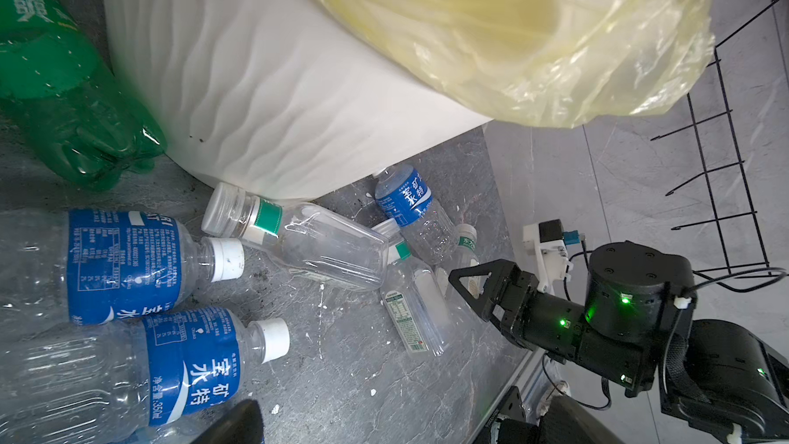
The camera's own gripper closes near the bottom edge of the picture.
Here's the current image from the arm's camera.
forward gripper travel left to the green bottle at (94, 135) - 0.120 m
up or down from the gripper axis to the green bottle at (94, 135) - Up
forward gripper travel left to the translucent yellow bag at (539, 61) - 0.032 m
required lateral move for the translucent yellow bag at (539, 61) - Right
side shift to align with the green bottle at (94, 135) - Left 0.178 m
